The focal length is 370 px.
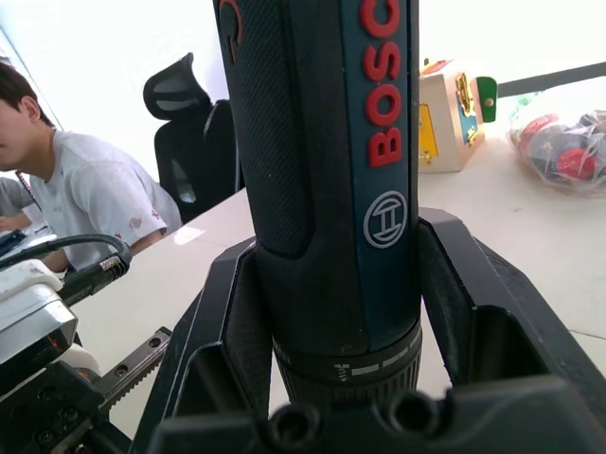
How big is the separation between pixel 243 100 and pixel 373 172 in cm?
2.6

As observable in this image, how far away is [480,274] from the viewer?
0.06m

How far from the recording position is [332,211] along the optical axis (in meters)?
0.07

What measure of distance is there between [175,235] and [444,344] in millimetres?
625

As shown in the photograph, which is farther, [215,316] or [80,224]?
[80,224]

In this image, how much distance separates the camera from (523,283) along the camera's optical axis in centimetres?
6.2

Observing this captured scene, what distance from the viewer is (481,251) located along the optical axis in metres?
0.07

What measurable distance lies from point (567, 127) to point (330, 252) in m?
0.44

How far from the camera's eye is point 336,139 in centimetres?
6.2

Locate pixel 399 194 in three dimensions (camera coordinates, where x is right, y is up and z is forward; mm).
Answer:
(18, 5, 70)

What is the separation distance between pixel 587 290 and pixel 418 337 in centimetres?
27.5

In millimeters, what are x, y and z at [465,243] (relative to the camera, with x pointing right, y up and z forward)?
(31, -4, 70)

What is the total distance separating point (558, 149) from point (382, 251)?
42.0 cm

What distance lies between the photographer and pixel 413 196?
0.07m

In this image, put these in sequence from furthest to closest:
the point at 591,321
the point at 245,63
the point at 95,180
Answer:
the point at 95,180, the point at 591,321, the point at 245,63

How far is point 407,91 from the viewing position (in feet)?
0.21

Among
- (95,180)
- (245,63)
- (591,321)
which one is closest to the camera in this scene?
(245,63)

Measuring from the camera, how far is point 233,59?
65mm

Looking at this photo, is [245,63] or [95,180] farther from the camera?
[95,180]

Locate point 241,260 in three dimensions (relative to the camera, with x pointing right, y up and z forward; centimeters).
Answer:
(-1.3, -0.8, 8.1)

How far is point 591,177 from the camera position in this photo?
1.233 feet

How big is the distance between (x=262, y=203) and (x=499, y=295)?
4.4 centimetres

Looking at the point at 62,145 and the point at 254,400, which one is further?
the point at 62,145
